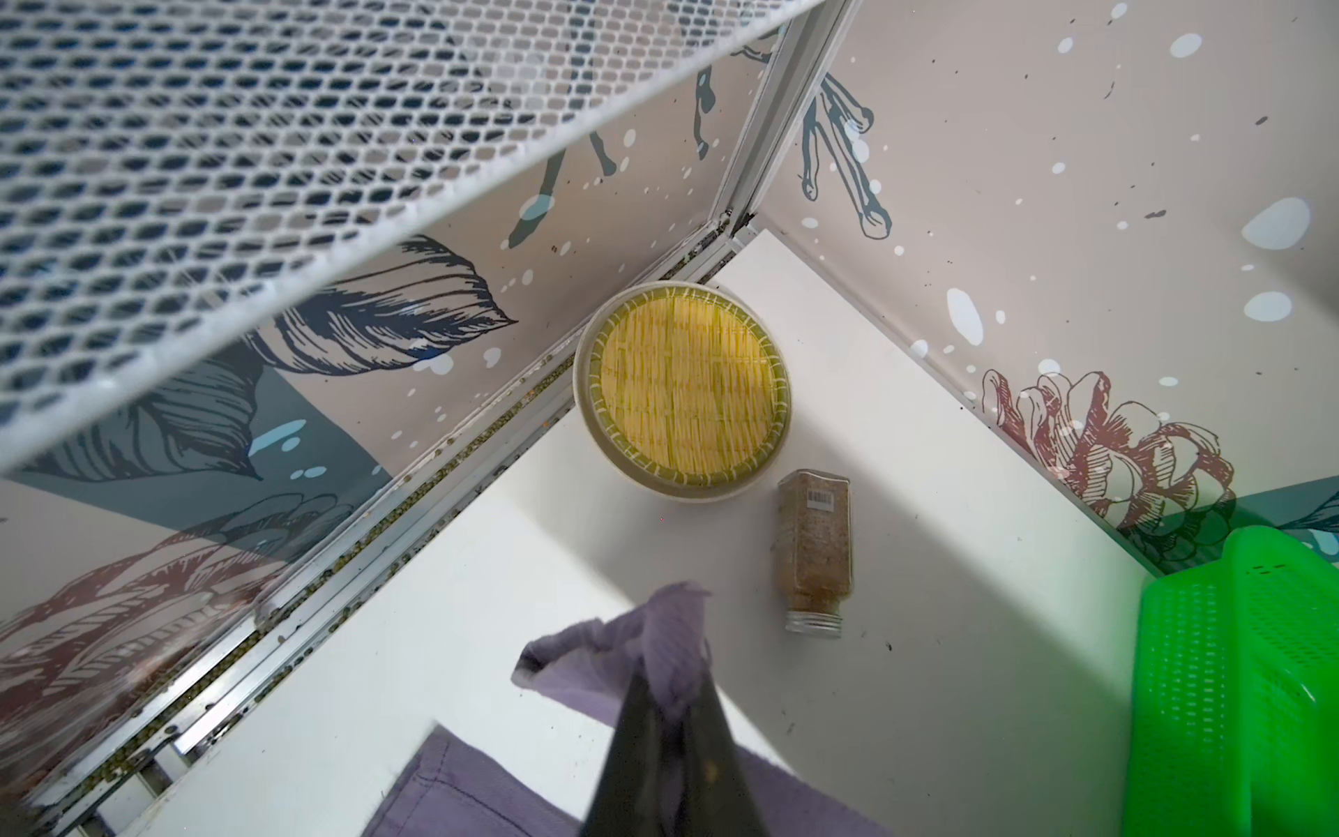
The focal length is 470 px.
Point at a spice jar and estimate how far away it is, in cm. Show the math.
Pixel: (811, 547)
Edges: (774, 555), (851, 552)
Size in the image = sqrt((851 - 774)^2 + (555 - 552)^2) = 77 px
Actual size ≈ 5.7 cm
Distance from the camera = focal length * actual size / size in the image = 470 * 5.7 / 77 = 34.8 cm
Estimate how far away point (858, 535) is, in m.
0.423
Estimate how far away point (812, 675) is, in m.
0.369
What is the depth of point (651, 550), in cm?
37.7
